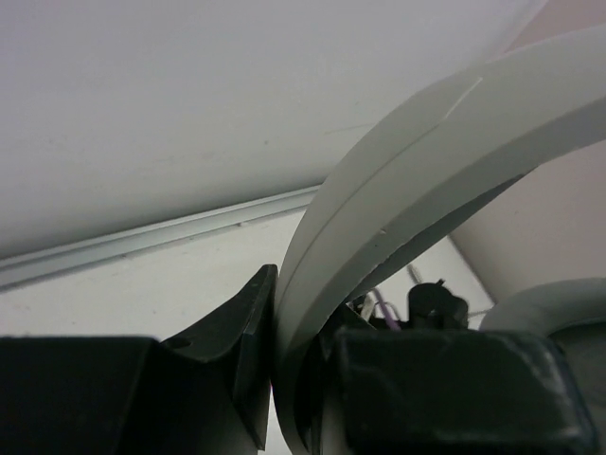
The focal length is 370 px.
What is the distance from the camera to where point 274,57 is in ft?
1.612

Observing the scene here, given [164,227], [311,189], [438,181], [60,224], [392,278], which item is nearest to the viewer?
[438,181]

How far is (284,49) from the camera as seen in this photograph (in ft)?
1.603

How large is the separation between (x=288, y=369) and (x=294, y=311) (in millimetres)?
16

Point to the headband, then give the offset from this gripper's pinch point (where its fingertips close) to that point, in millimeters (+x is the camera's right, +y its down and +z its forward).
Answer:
[426,161], offset (29, -30, -79)

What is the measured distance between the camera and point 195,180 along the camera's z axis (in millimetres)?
634

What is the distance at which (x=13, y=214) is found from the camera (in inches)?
19.54

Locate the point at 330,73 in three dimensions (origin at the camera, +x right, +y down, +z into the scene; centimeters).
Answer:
(3.9, -24.7, 57.4)

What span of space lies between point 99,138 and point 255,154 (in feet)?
0.850

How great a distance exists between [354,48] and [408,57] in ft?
0.448

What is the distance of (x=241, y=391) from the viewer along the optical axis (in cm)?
6.5

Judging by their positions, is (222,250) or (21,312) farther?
(222,250)

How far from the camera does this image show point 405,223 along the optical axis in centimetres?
7.1

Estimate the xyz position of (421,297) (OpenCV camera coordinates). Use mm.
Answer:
(144, 80, 456)

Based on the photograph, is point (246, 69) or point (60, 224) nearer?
point (246, 69)

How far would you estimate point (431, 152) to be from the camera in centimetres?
7.0

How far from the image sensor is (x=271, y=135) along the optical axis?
2.069ft

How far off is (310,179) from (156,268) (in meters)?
0.393
